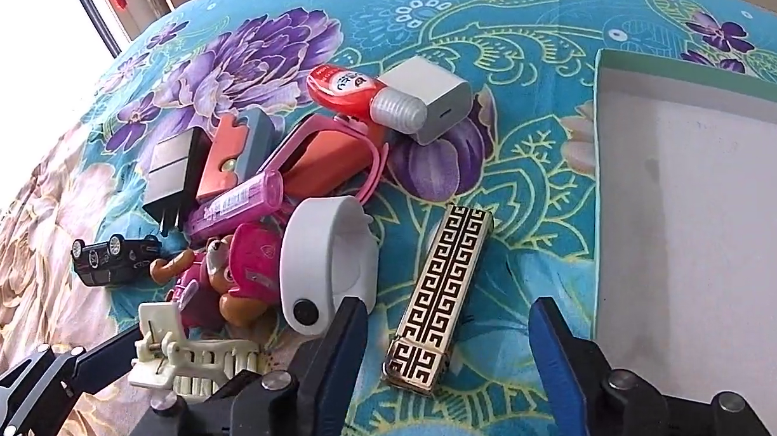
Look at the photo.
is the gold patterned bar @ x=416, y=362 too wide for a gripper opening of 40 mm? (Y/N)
N
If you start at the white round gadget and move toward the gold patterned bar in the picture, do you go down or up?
down
